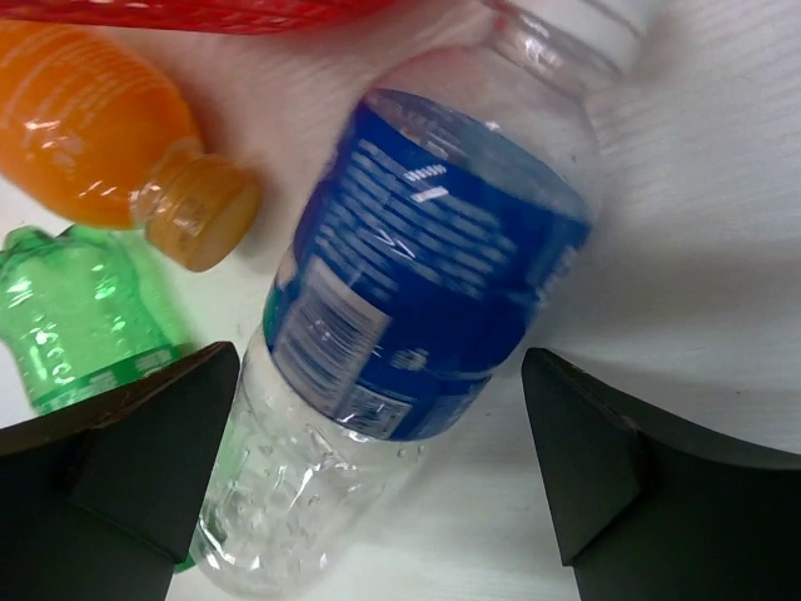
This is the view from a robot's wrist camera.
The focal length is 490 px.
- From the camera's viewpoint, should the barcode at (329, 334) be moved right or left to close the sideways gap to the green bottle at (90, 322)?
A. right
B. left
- B
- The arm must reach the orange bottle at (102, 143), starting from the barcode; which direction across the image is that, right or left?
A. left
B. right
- A
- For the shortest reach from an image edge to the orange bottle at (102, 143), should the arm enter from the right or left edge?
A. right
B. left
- B
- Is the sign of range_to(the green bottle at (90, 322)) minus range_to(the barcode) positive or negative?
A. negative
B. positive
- B
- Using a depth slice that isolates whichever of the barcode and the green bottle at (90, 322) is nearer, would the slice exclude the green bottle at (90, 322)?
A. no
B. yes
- B
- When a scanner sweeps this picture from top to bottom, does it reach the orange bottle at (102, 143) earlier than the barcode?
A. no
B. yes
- B
